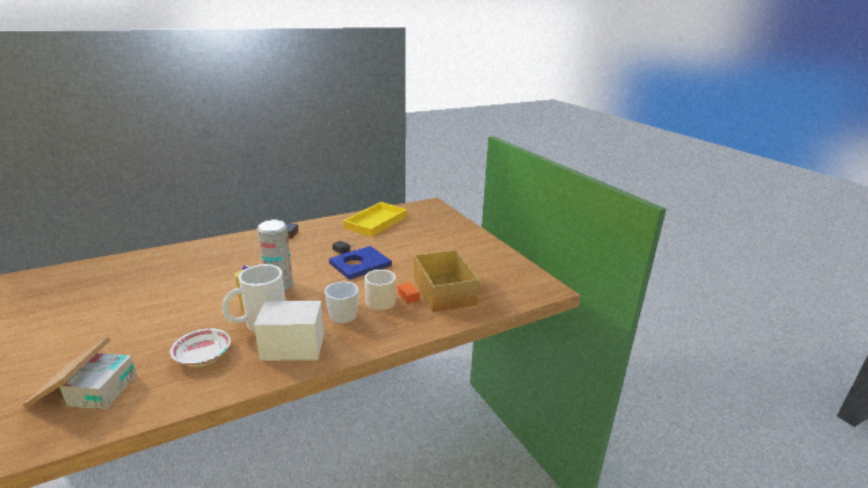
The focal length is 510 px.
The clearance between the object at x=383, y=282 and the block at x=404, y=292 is 0.5 inches.
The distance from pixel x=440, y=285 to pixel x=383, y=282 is 4.8 inches.
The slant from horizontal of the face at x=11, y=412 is 0°.
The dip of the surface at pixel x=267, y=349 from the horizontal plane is 90°.
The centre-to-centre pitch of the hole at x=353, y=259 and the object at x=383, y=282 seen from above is 6.2 inches.
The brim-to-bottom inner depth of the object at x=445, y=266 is 2.1 inches.
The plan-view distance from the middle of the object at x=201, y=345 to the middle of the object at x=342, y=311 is 9.3 inches.
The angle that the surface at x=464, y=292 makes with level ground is 90°.
